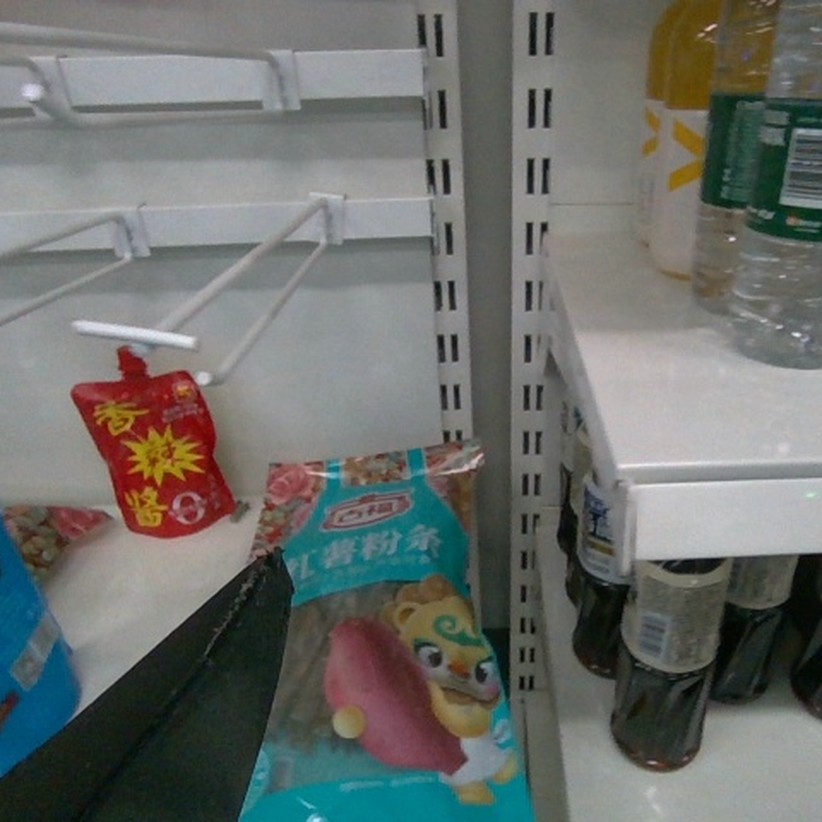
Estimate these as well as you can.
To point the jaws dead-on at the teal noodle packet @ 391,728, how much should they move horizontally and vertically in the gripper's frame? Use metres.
left: 0.073 m / down: 0.270 m
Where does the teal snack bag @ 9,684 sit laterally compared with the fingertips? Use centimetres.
left: 30.2 cm
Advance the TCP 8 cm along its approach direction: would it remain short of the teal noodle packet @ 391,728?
yep
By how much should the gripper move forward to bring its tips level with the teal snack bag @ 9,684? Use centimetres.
19.7 cm
